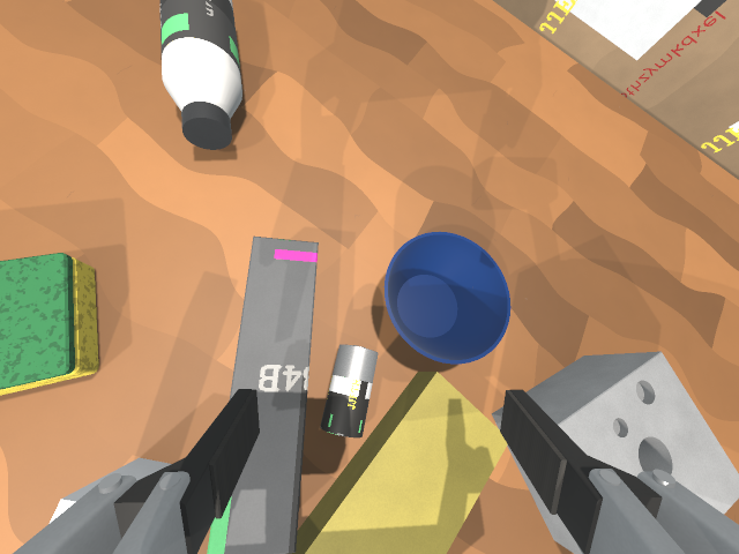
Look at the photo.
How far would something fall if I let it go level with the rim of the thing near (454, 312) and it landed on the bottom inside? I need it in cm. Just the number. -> 3.6
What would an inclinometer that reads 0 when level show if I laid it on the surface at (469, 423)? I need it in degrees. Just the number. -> 0
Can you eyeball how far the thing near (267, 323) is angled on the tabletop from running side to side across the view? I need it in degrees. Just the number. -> 89
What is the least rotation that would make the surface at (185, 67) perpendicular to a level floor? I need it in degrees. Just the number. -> 61
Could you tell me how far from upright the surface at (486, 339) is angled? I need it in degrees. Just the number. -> 21
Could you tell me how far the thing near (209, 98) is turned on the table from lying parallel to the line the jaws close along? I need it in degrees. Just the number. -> 78
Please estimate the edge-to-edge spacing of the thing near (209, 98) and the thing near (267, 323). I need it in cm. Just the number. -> 8.7
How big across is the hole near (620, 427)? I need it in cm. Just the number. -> 1.0
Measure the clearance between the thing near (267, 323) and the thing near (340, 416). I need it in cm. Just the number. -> 0.9
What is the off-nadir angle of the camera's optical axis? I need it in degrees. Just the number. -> 21
